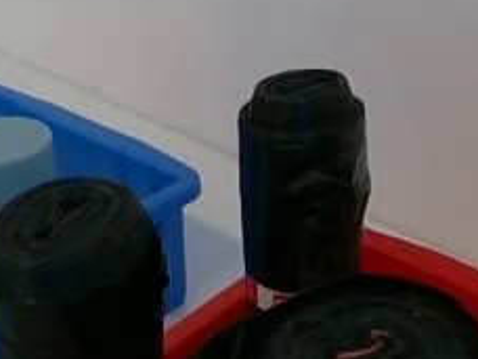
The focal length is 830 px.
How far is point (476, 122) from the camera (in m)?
0.419
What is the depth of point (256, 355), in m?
0.149
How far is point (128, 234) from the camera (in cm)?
18.6
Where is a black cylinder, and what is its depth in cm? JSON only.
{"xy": [305, 124], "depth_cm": 25.1}
